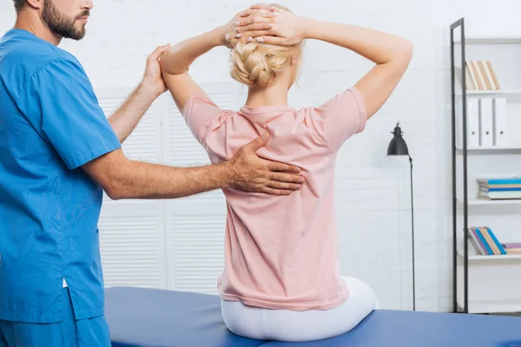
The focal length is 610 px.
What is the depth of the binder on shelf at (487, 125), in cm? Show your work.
Edge pixels: (485, 97), (486, 146)
Real size ≈ 30.4 cm
Size in the image = √((486 − 485)² + (146 − 97)²) = 49 px
Depth = focal length × real size / size in the image = 610 × 30.4 / 49 = 378.4 cm
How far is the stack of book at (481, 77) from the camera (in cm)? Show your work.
Edge pixels: (466, 81), (498, 82)
Real size ≈ 20.1 cm
Size in the image = √((498 − 466)² + (82 − 81)²) = 32 px
Depth = focal length × real size / size in the image = 610 × 20.1 / 32 = 383.2 cm
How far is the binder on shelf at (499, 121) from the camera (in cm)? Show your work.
Edge pixels: (500, 97), (499, 146)
Real size ≈ 30.1 cm
Size in the image = √((500 − 499)² + (146 − 97)²) = 49 px
Depth = focal length × real size / size in the image = 610 × 30.1 / 49 = 374.7 cm
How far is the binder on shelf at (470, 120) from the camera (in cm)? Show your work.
Edge pixels: (468, 98), (468, 147)
Real size ≈ 30.3 cm
Size in the image = 147 − 98 = 49 px
Depth = focal length × real size / size in the image = 610 × 30.3 / 49 = 377.2 cm
